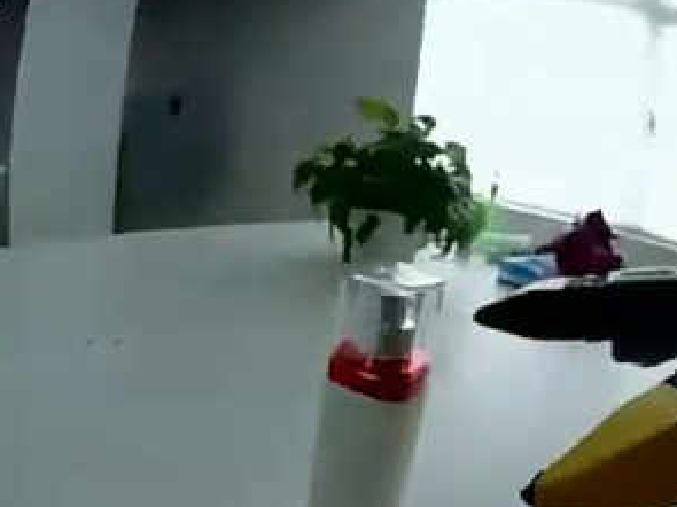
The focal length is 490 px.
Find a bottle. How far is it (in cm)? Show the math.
Position in the image: (370, 409)
Endpoints: (320, 417), (415, 435)
Size in pixels = √((415 − 320)² + (435 − 417)²) = 97 px
Actual size ≈ 4.2 cm
Distance from the camera = focal length × actual size / size in pixels = 490 × 4.2 / 97 = 21.2 cm
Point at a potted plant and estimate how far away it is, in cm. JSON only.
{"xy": [407, 177], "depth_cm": 87.3}
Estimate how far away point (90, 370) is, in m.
0.43
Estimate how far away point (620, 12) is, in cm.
166.9
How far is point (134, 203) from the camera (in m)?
3.48
